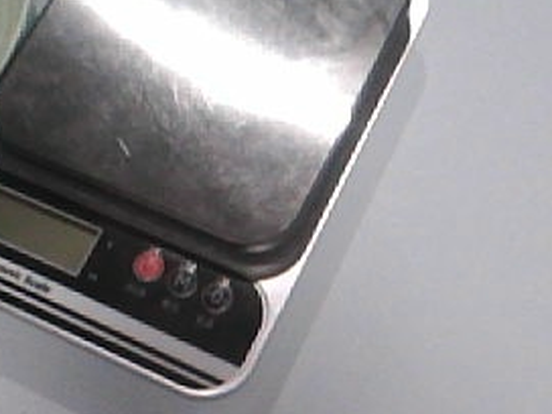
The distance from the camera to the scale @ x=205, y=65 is 0.397 m.
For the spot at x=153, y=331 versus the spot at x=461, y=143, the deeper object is the spot at x=461, y=143.
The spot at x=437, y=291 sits 0.396 m from the camera.
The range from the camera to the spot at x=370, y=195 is 0.414 m.
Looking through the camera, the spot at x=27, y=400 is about 0.376 m away.
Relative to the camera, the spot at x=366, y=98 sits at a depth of 0.397 m.
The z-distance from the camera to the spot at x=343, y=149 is 0.386 m.
